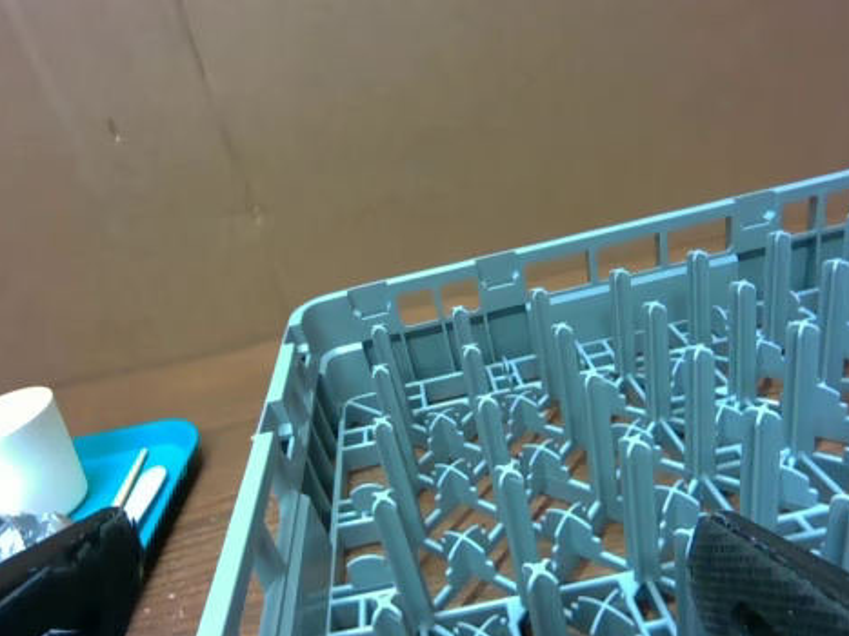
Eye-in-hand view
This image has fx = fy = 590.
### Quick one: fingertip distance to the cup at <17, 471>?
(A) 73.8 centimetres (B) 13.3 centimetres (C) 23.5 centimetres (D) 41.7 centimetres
(D)

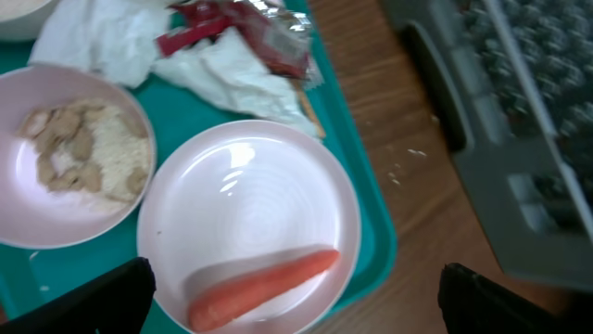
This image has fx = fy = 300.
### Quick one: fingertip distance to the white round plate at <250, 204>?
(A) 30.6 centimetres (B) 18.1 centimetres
(B)

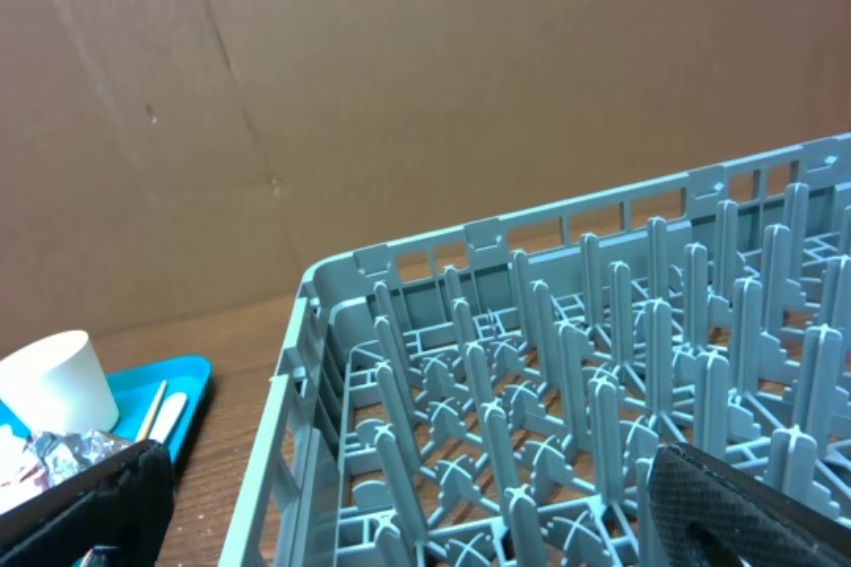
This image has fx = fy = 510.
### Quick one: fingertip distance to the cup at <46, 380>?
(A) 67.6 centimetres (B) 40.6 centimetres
(B)

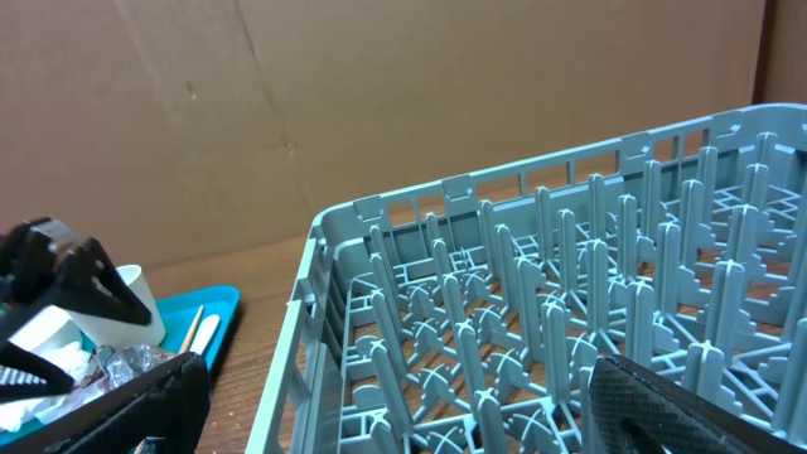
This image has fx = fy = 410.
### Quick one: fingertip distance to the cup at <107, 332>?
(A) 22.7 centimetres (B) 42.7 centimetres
(B)

